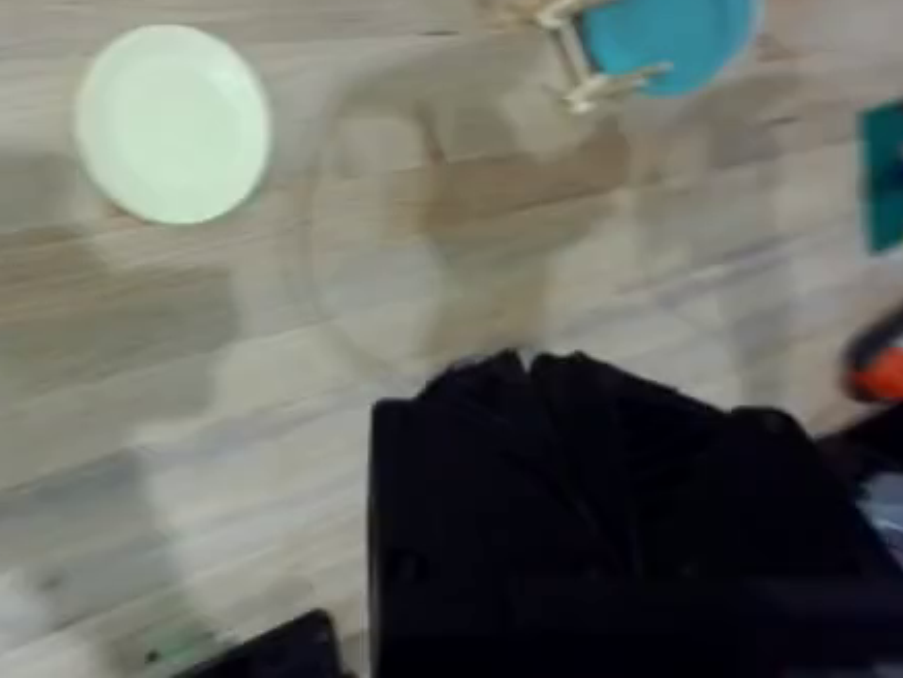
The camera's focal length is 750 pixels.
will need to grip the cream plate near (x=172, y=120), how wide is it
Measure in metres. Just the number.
0.117
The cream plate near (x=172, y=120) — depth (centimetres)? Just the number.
44.6
